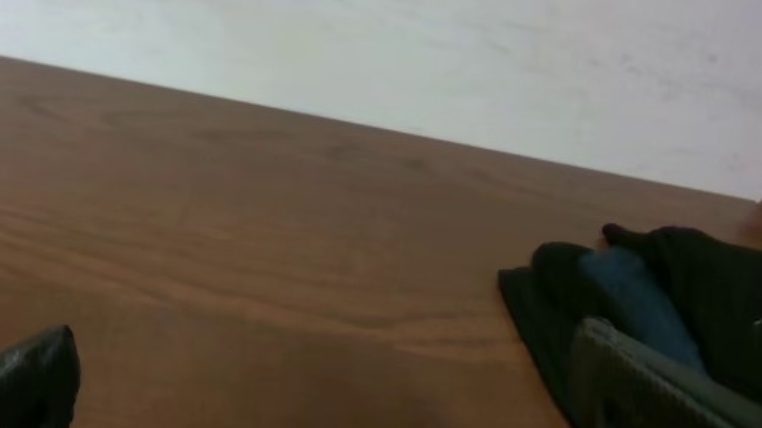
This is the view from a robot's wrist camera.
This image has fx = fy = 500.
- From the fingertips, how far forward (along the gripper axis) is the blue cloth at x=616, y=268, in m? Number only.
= 0.262
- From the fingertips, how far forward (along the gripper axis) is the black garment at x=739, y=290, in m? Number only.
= 0.235
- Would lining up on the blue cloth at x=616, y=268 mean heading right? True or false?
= true
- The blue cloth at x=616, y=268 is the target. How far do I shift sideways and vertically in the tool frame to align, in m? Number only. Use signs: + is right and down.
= (+0.236, +0.157)
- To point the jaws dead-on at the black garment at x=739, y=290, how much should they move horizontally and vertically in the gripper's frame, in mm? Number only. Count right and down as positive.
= (+314, +158)
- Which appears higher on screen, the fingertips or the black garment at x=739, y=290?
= the black garment at x=739, y=290
